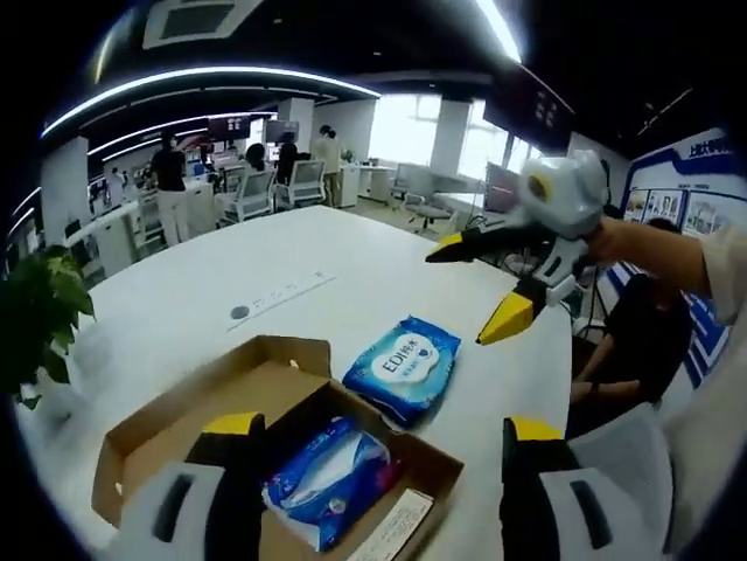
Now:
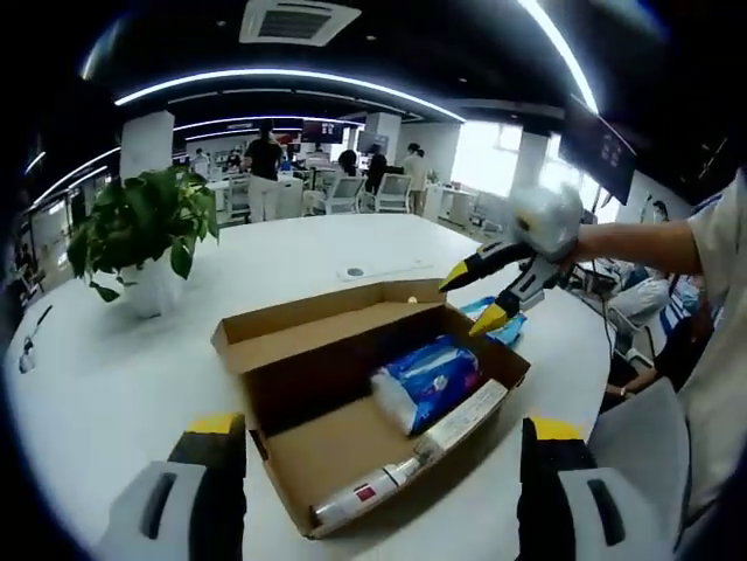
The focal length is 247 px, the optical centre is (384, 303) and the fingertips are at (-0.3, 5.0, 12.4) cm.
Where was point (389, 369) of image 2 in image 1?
[271, 493]
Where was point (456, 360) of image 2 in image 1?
[354, 470]
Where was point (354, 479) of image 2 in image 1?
out of view
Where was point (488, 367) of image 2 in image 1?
[406, 455]
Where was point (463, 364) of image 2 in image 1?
[367, 469]
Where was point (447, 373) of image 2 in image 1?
[344, 493]
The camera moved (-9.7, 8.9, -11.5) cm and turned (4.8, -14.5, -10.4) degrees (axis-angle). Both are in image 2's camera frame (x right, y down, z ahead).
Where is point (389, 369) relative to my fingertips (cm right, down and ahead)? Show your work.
Same point in image 1: (271, 493)
Lens distortion: too large to triangulate
Depth by eye ≈ 28.5 cm
Right of the camera ≈ 0.5 cm
Down from the camera ≈ 7.8 cm
Offset = (right, down, depth) - fingertips = (0.5, 7.8, 28.5) - (-0.3, 5.0, 12.4) = (0.8, 2.8, 16.1) cm
Between the fingers? no
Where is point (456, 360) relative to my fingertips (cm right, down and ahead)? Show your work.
Same point in image 1: (354, 470)
Lens distortion: too large to triangulate
Depth by eye ≈ 28.7 cm
Right of the camera ≈ 8.8 cm
Down from the camera ≈ 6.9 cm
Offset = (right, down, depth) - fingertips = (8.8, 6.9, 28.7) - (-0.3, 5.0, 12.4) = (9.1, 1.9, 16.3) cm
Between the fingers? no
